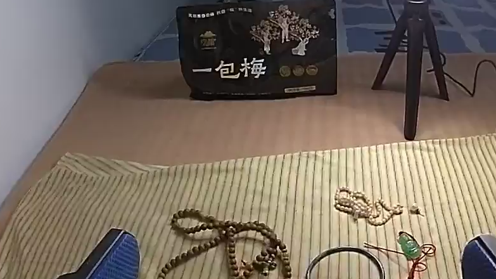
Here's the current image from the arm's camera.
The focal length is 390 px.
With sorted(objs, key=lambda o: -o.x), would the black tripod at (x=416, y=26) appear before or after a detection at the image's centre column?
Before
Poking the black tripod at (x=416, y=26) so it moves toward the image's vertical centre line: left or right side?
Right
